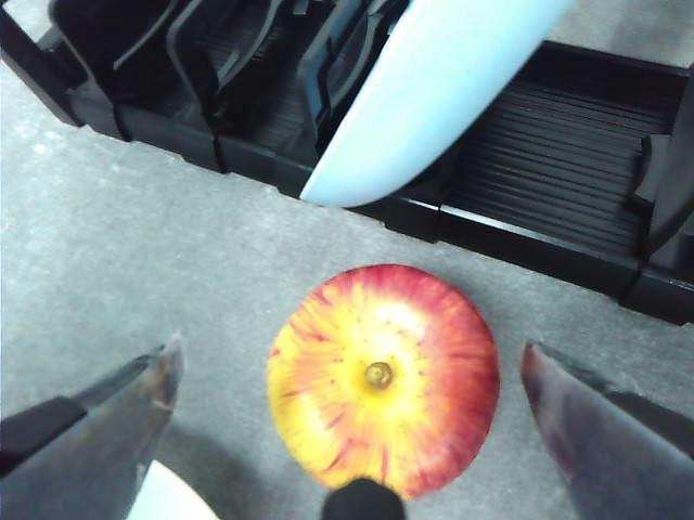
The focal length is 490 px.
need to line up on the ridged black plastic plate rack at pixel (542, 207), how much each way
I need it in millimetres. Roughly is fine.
Right 81 mm, up 17 mm
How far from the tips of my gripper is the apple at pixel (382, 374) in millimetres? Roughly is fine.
9 mm
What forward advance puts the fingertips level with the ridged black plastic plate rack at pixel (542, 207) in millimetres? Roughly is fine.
89 mm
